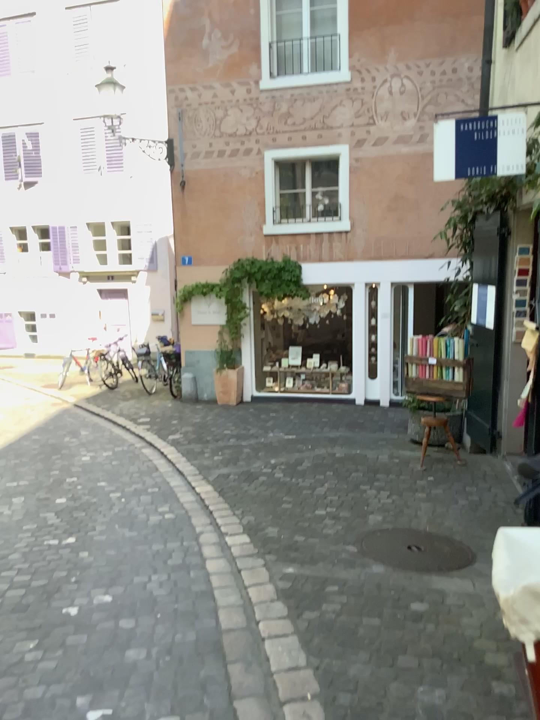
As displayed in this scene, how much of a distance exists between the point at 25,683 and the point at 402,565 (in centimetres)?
203

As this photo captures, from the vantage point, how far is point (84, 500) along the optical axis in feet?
16.1

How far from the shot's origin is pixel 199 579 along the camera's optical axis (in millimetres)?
3328

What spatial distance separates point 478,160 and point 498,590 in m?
3.45

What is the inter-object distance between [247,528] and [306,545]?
1.79 ft

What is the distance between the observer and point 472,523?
4.49 metres

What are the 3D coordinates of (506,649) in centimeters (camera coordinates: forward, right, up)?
(250, 98, -122)

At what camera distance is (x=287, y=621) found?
9.06ft

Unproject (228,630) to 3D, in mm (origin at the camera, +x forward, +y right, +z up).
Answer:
(2744, -199, -1250)

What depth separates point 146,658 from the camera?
253cm

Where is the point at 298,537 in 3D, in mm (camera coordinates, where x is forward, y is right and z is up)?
(3920, 177, -1177)

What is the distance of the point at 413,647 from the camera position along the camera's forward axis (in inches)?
99.0

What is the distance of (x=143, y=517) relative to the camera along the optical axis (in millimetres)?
4461

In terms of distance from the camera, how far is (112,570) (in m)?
3.49

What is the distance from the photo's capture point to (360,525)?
418 centimetres
